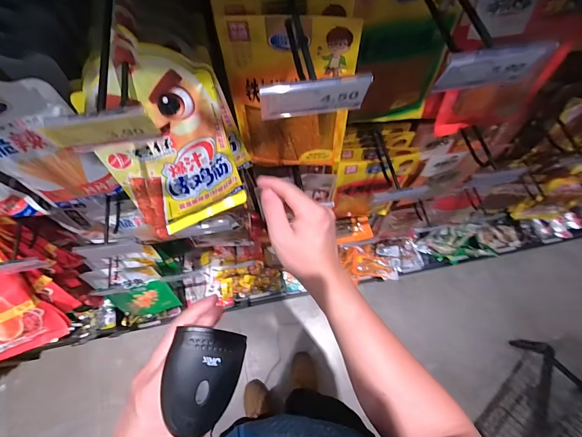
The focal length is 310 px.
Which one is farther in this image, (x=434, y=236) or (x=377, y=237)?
(x=434, y=236)

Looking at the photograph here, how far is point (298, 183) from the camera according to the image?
58.9 centimetres

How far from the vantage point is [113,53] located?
0.326m

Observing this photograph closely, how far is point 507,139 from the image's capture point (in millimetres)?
864

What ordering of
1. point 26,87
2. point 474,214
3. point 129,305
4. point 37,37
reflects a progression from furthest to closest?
point 474,214 → point 129,305 → point 37,37 → point 26,87

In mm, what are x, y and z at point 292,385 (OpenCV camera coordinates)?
(8, 707, 1337)

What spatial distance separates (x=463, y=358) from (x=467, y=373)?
0.082m

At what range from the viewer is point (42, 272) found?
70.2cm

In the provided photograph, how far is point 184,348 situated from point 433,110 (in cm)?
57.4

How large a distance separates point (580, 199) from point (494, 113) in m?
0.812

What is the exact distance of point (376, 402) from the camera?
0.353m

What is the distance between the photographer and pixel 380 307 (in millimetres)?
1734

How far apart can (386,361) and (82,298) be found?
130.6cm

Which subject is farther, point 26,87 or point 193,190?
point 193,190

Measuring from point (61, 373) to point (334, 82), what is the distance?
183.2 centimetres

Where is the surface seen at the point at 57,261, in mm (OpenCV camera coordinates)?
(-554, 102, 747)

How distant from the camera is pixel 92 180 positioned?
0.486 metres

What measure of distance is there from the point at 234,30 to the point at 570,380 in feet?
6.113

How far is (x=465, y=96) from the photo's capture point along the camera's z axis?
0.542 metres

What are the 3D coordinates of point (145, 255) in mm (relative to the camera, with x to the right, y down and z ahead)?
(-434, 109, 938)

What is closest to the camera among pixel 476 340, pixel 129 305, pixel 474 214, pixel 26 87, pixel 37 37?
pixel 26 87

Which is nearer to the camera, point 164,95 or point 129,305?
point 164,95

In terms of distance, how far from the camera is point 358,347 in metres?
0.358
